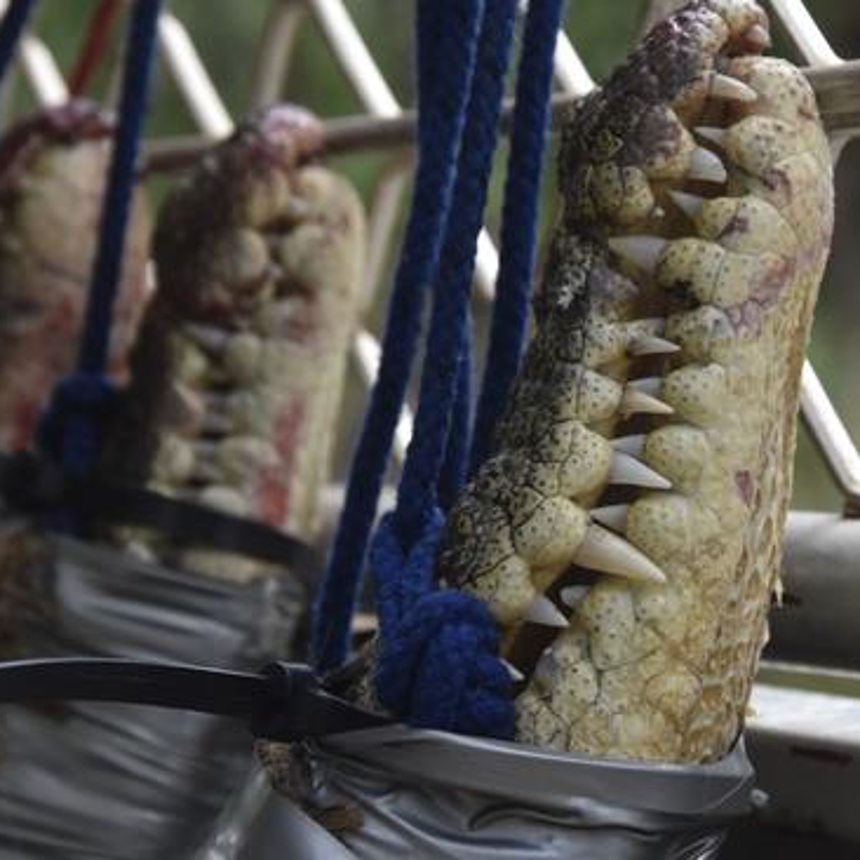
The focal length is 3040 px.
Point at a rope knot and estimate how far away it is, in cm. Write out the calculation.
Pixel: (435, 642)
Edge pixels: (388, 518), (473, 734)
Size in the image = √((473 − 388)² + (734 − 518)²) = 232 px
Actual size ≈ 7.0 cm
Distance = focal length × actual size ÷ size in the image = 3040 × 7.0 ÷ 232 = 91.7 cm
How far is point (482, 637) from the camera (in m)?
0.91
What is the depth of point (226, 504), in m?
1.20
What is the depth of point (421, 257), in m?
1.01
